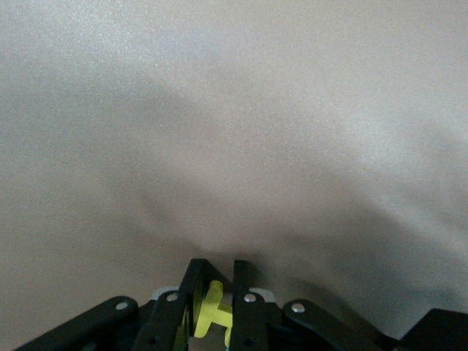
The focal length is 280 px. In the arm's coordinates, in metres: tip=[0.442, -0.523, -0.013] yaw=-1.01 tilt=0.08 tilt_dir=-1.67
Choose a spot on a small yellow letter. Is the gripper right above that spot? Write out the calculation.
Small yellow letter: at (210, 311)
Going straight down, the gripper lands at: (218, 285)
Gap right in the image: about -0.005 m
Gap up in the image: about -0.002 m
Image right, in the arm's axes = (cos(yaw), sin(yaw)) = (cos(-1.01), sin(-1.01)) = (0.532, -0.847)
Image up, in the arm's axes = (-sin(yaw), cos(yaw)) = (0.847, 0.532)
Move = gap right * image right + gap up * image up = -0.005 * (0.532, -0.847) + (-0.002) * (0.847, 0.532) = (-0.004, 0.003) m
New position = tip + move = (0.442, -0.523) + (-0.004, 0.003) = (0.438, -0.520) m
Distance to move = sqrt((-0.004)^2 + 0.003^2) = 0.005 m
Lined up (within 0.02 m)? 0.005 < 0.02, so yes
